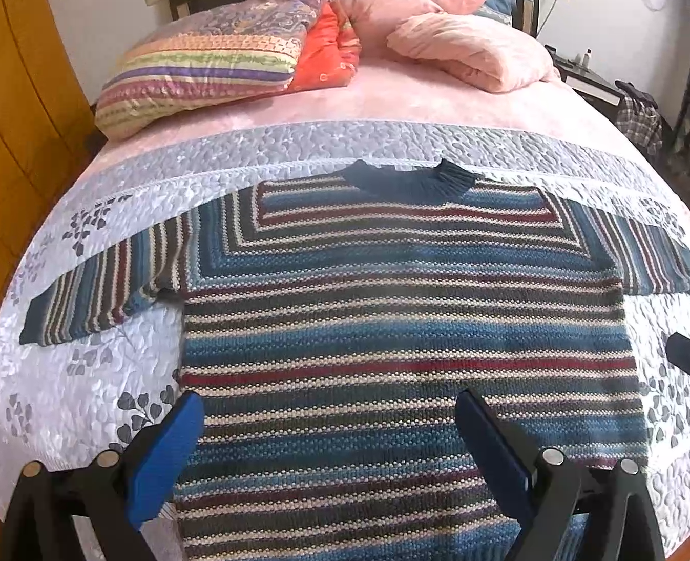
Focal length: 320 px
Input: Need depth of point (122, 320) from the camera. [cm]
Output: Looks like 30.7 cm.
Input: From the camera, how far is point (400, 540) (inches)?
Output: That's 7.2 in.
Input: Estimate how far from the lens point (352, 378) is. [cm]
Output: Around 26.6 cm.
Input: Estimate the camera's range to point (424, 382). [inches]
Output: Estimated at 10.4 in.
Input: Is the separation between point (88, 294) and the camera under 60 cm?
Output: Yes
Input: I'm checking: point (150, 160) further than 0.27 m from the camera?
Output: Yes
